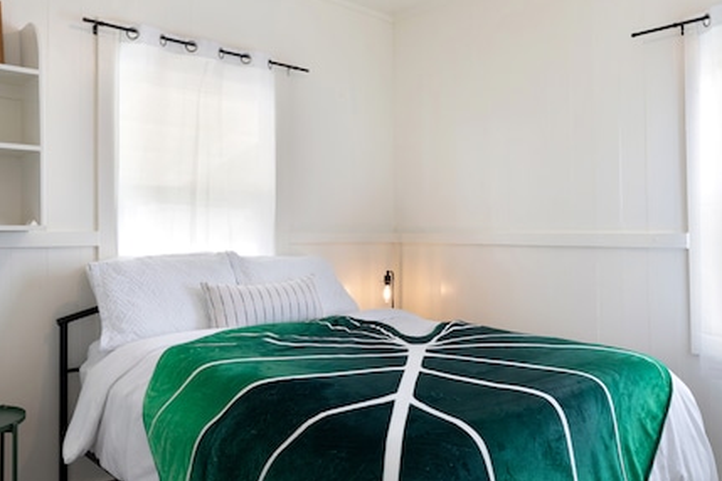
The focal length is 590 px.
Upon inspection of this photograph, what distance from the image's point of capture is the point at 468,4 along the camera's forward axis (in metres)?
3.79

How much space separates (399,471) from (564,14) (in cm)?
291

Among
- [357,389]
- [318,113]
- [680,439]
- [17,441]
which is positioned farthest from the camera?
[318,113]

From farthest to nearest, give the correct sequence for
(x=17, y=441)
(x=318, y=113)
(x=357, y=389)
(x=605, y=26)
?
(x=318, y=113)
(x=605, y=26)
(x=17, y=441)
(x=357, y=389)

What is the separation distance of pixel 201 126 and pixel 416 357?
1.97 meters

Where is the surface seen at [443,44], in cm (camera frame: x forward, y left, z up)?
(396, -57, 134)

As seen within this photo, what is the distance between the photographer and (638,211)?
2931 mm

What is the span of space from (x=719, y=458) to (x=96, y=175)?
328cm

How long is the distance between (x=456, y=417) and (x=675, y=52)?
2328 mm

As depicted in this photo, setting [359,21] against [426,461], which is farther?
[359,21]

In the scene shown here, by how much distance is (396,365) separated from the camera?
1.88 meters

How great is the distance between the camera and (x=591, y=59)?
3.13m

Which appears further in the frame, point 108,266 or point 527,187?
point 527,187

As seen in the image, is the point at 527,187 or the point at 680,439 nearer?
the point at 680,439

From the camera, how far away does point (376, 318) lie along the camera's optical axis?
9.41 ft

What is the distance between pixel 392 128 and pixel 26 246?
2.50 meters

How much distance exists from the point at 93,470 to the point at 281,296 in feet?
4.07

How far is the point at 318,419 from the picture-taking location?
57.3 inches

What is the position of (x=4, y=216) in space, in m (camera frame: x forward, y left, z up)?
(2.74, 1.59, 0.11)

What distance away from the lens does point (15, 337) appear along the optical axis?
2.77 metres

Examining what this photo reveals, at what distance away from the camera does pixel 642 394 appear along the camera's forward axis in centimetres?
185

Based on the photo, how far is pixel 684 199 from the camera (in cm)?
275

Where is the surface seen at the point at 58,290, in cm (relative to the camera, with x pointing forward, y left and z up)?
(287, 141, -23)
